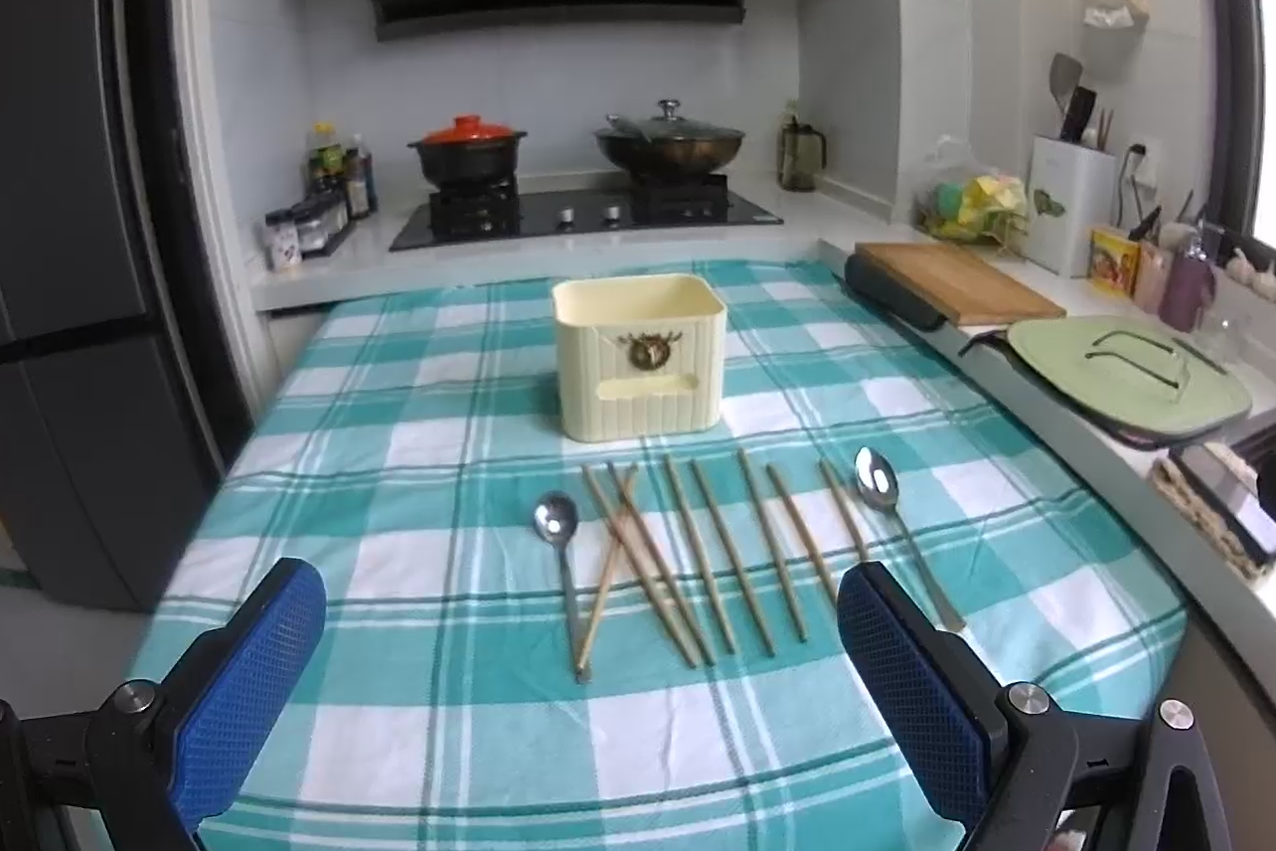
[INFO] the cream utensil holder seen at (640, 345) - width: 15.5 cm.
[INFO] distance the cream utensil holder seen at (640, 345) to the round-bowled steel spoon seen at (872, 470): 23.5 cm.
